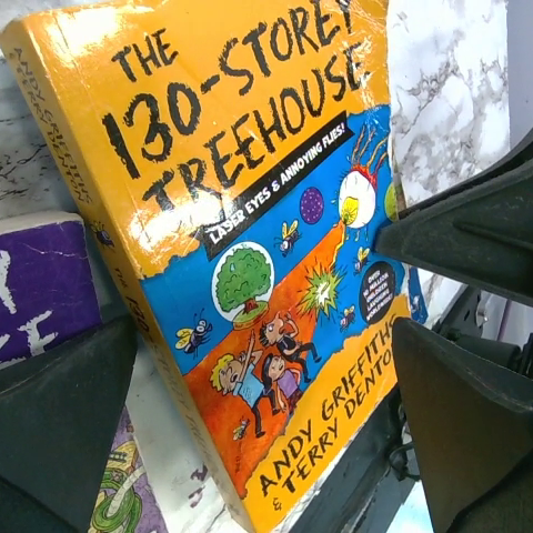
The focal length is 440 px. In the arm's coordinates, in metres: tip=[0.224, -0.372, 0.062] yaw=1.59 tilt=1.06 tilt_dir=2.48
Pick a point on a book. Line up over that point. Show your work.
Book: pixel (214, 130)
Spot straight below the gripper: (246, 323)
Error right in the picture ≈ -0.016 m
Error up in the picture ≈ 0.063 m
Picture right, in the arm's axes = (cos(yaw), sin(yaw)) = (cos(1.59), sin(1.59)) = (-0.019, 1.000)
Picture up, in the arm's axes = (-sin(yaw), cos(yaw)) = (-1.000, -0.019)
Move = error right · picture right + error up · picture up = -0.016 · (-0.019, 1.000) + 0.063 · (-1.000, -0.019) = (-0.063, -0.017) m
Target = tip + move = (0.224, -0.372) + (-0.063, -0.017) = (0.161, -0.389) m
Length of the move = √((-0.063)² + (-0.017)²) = 0.065 m
Lined up to begin with (within 0.02 m)? 0.065 ≥ 0.02, so no
